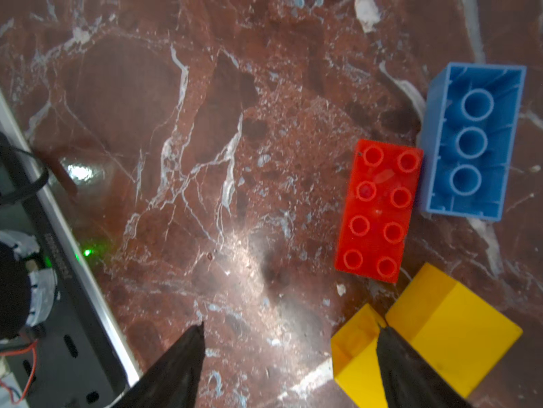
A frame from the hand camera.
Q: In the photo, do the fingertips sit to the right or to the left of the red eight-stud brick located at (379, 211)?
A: Left.
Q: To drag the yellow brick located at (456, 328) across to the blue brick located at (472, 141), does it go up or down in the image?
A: Up.
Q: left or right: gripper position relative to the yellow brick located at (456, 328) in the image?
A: Left.
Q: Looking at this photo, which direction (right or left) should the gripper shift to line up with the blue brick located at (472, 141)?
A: Right.
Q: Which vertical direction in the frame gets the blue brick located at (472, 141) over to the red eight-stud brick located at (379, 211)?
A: Down.
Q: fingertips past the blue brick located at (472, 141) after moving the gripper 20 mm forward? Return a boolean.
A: False
